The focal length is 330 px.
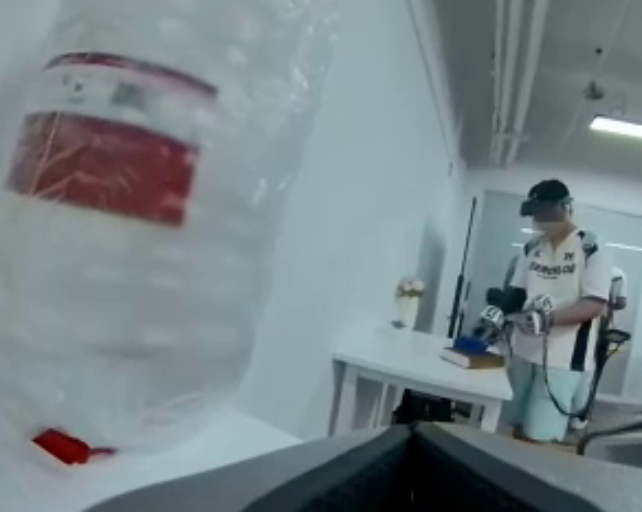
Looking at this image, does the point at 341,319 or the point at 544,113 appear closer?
the point at 341,319

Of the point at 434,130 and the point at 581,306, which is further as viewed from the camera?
the point at 434,130

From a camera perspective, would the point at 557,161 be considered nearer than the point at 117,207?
No

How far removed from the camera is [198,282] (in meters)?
0.251

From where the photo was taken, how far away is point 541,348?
3.690 ft

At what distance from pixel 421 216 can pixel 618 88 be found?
3.116 metres

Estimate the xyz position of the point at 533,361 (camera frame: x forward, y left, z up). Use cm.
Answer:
(114.7, -85.7, -45.3)

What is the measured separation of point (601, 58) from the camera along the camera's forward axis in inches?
85.65

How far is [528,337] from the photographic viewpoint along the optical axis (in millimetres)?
1186

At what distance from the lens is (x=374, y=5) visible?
941 millimetres

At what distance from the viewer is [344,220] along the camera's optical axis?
107.8 cm

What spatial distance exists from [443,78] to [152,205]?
7.287ft

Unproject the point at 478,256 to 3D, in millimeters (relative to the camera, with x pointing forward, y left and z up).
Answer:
(3805, -1940, -1)

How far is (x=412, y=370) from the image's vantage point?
105.0cm

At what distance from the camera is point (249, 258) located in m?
0.291

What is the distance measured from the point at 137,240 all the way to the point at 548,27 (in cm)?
377.3

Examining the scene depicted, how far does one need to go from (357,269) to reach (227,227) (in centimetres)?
99.4

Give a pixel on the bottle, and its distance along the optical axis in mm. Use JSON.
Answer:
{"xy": [128, 240], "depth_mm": 213}
